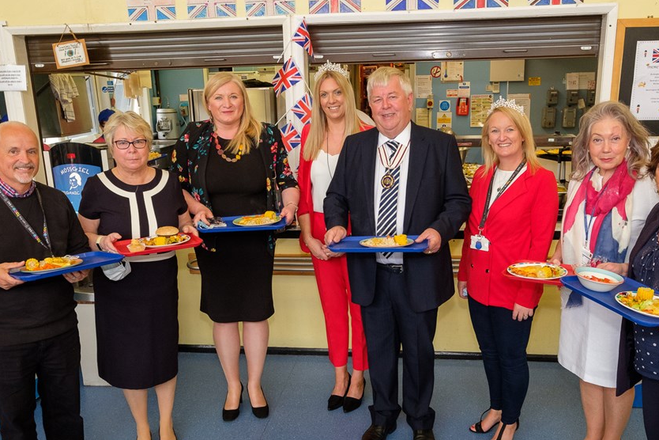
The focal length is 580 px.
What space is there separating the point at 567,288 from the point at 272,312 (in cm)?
156

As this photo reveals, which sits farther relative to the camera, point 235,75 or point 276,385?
point 276,385

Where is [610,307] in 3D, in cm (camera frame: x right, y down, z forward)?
(98, 30, 194)

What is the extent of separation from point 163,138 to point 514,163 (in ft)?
18.1

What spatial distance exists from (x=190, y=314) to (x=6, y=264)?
214 cm

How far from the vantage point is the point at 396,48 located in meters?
3.63

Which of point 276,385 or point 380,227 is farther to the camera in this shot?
point 276,385

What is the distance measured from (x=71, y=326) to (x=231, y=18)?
2116mm

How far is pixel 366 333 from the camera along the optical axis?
2.88 meters

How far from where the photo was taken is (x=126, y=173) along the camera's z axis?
2.71m

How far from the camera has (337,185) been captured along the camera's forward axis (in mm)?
2865

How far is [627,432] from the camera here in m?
2.97

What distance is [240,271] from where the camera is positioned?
3119 mm

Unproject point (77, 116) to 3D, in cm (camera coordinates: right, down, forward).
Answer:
(-240, -98, 571)

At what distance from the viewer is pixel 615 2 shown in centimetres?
334

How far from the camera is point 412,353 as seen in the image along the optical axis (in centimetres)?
279

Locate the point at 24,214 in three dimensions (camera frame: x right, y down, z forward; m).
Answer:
(-1.23, -0.02, 2.39)

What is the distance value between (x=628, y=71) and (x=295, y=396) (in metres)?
2.81

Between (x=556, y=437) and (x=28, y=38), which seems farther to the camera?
(x=28, y=38)

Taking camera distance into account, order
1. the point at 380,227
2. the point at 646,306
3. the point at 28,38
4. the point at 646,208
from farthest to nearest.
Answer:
the point at 28,38
the point at 380,227
the point at 646,208
the point at 646,306

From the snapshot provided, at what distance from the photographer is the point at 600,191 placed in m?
2.41

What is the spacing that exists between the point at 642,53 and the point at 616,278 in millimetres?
1888

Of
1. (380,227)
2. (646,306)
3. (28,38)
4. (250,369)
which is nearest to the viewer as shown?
(646,306)
